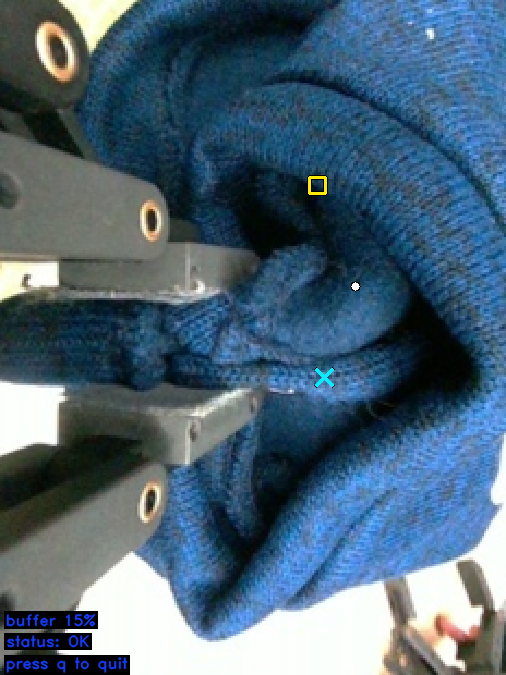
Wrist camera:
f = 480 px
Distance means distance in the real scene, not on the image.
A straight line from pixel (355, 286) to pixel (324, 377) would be 1.8 centimeters long.
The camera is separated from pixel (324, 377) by 8.9 centimeters.
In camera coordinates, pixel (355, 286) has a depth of 8.5 centimeters.
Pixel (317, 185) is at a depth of 8.0 centimeters.
